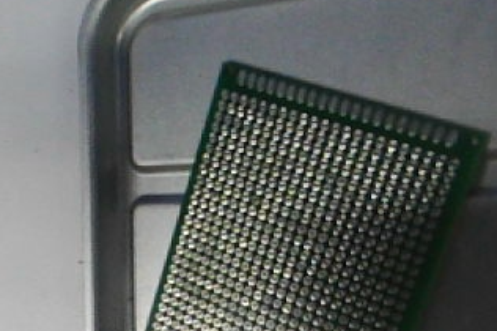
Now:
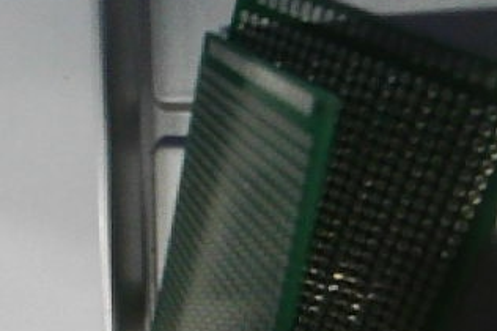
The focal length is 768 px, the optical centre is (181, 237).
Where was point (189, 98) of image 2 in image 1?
[171, 161]
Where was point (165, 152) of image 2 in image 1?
[144, 208]
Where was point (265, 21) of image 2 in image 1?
[243, 97]
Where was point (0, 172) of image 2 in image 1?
out of view
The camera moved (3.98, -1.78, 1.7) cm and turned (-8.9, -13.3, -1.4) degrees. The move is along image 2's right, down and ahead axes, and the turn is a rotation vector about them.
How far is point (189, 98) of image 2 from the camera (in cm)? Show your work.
Match in image 1: (171, 161)
Lens distortion: small
With the camera's turn undone = (171, 161) rotated by (8.9, 13.3, 1.4) degrees = (358, 36)
Parallax in x = 358 - 189 = 169 px
Pixels from centre = 358 - 181 = 177 px
Depth = (focal length · move right - pixels from centre · move ahead) / parallax = (768 · 3.98 - 177 · 1.7) / 169 = (3056.64 - 300.9) / 169 = 2755.74 / 169 = 16.3 cm
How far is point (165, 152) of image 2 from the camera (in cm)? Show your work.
Match in image 1: (144, 208)
Lens distortion: small
With the camera's turn undone = (144, 208) rotated by (8.9, 13.3, 1.4) degrees = (328, 86)
Parallax in x = 328 - 165 = 163 px
Pixels from centre = 328 - 181 = 147 px
Depth = (focal length · move right - pixels from centre · move ahead) / parallax = (768 · 3.98 - 147 · 1.7) / 163 = (3056.64 - 249.9) / 163 = 2806.74 / 163 = 17.2 cm
